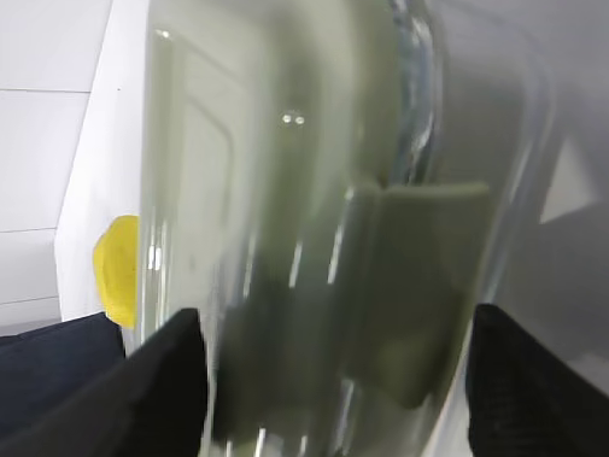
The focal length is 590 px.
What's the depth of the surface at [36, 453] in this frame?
The z-distance from the camera to the surface at [36, 453] is 0.072 m.
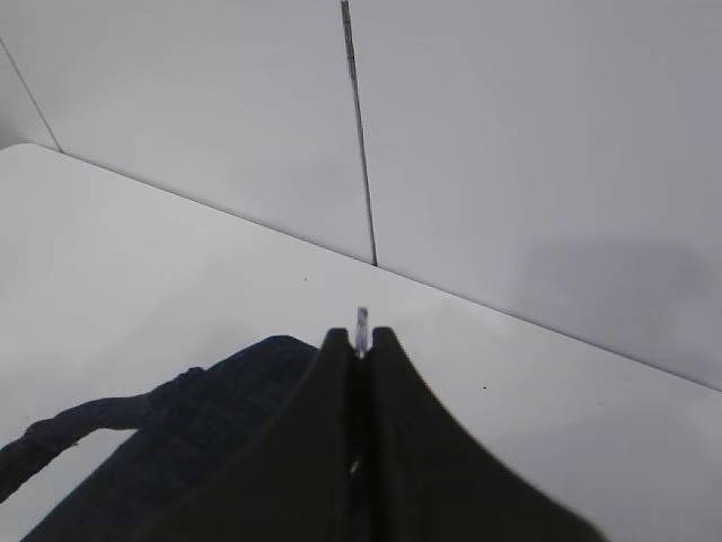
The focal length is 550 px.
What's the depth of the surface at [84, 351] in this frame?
The z-distance from the camera to the surface at [84, 351] is 0.440 m.
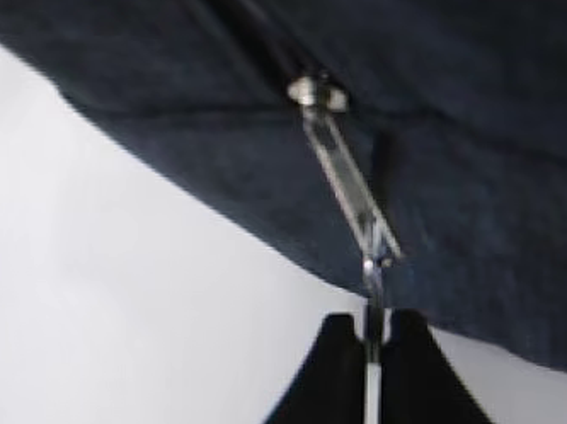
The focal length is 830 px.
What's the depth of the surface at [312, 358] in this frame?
The z-distance from the camera to the surface at [312, 358] is 0.102 m.
